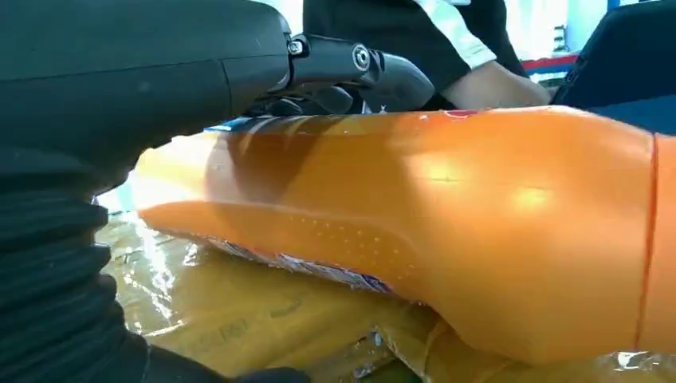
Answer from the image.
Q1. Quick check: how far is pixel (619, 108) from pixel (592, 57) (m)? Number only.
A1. 0.075

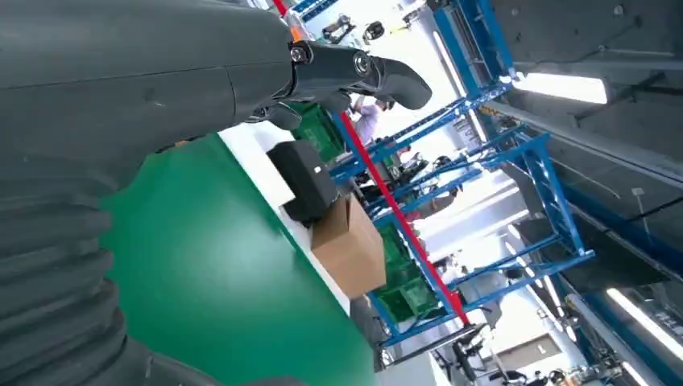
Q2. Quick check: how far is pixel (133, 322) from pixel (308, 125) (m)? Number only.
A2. 2.146

